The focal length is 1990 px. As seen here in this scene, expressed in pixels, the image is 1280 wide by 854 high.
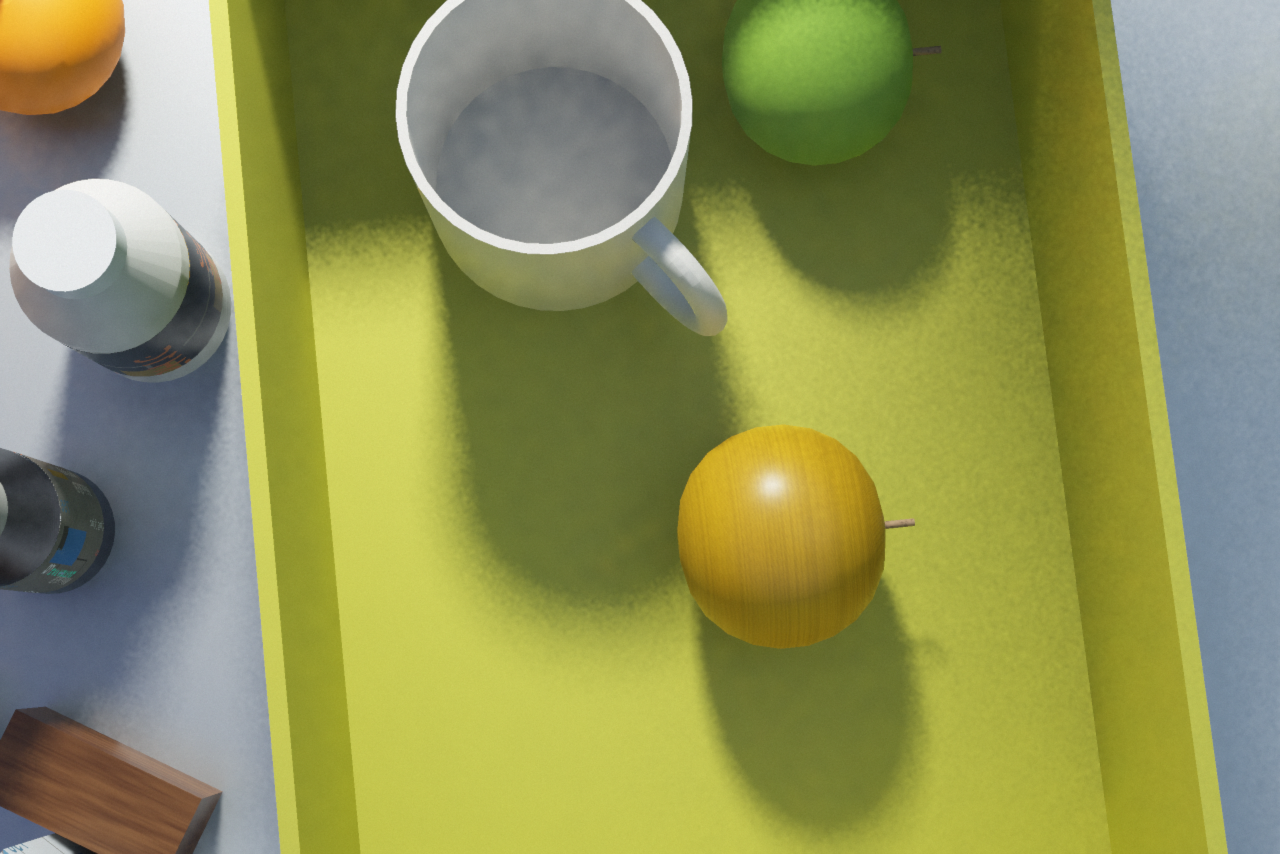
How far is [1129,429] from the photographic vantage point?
586 millimetres

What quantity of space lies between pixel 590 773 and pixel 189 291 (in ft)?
0.676

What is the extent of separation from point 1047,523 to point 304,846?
275mm

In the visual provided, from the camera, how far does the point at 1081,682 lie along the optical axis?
67.1 centimetres

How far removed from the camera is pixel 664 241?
600 millimetres

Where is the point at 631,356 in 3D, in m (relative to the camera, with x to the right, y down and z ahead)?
(-0.003, -0.024, 0.683)

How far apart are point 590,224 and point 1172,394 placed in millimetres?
209

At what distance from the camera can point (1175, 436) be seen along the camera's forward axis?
2.243 feet

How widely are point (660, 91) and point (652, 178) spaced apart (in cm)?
4.6

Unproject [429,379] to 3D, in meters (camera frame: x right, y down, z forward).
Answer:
(-0.072, -0.016, 0.681)

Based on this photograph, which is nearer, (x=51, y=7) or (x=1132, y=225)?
(x=1132, y=225)

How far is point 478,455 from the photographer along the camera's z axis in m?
0.678

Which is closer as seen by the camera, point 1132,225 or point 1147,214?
point 1132,225

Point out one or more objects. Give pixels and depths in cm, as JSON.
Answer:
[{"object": "bottle", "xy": [119, 280], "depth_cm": 59.1}]

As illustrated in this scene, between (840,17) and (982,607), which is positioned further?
(982,607)

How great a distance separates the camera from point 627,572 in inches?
26.54

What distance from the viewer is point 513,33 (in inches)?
25.44

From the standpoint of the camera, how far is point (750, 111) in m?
0.645
